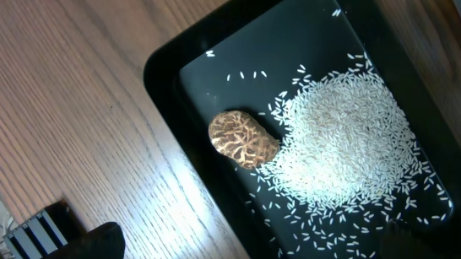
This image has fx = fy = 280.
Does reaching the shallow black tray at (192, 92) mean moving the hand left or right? Left
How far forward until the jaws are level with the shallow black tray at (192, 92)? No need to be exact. About 18 cm
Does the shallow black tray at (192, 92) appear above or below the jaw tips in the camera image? Above
